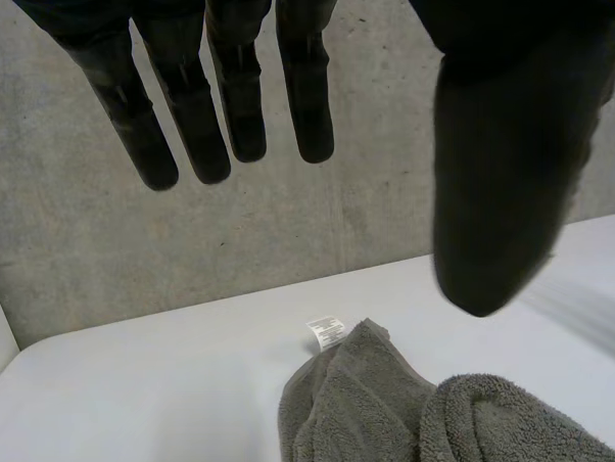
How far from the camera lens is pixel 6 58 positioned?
0.552 m

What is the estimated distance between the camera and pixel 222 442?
1.365ft

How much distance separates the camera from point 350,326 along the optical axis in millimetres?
579

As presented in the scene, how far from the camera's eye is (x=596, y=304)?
21.94 inches

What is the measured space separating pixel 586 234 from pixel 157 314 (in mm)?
818

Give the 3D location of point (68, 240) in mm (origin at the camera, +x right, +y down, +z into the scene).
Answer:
(-380, 15, 634)

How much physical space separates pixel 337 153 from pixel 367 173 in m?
0.066

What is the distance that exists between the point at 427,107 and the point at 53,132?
0.602 meters

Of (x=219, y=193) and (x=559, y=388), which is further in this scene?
(x=219, y=193)

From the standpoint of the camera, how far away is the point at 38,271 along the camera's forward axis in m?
0.636

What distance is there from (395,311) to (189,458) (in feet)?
1.120

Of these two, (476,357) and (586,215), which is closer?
(476,357)

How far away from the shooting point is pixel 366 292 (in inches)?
26.43

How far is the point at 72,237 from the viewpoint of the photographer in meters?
0.635

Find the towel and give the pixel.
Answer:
(388,418)

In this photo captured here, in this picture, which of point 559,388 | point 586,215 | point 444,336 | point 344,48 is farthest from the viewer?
point 586,215

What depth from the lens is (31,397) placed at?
20.26 inches

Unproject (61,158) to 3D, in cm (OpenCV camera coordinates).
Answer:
(-37.0, -10.9, 60.1)
